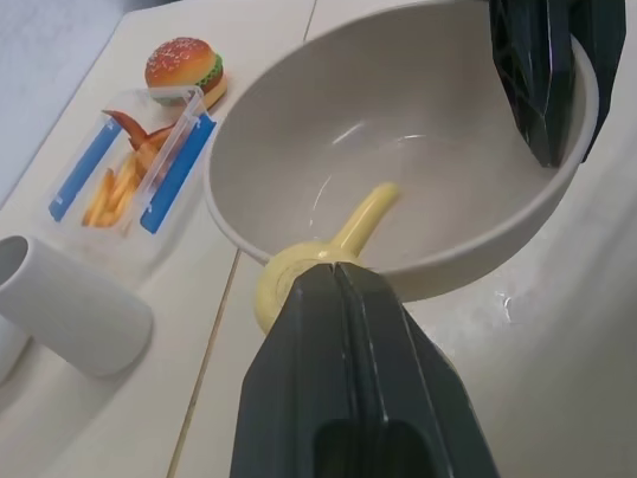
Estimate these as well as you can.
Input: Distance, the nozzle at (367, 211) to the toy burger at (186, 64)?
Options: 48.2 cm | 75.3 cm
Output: 48.2 cm
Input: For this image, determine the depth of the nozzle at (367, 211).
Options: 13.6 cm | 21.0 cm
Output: 13.6 cm
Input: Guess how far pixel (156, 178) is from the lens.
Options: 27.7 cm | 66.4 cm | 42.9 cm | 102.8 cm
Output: 42.9 cm
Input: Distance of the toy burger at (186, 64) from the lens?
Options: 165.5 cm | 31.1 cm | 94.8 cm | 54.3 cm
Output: 54.3 cm
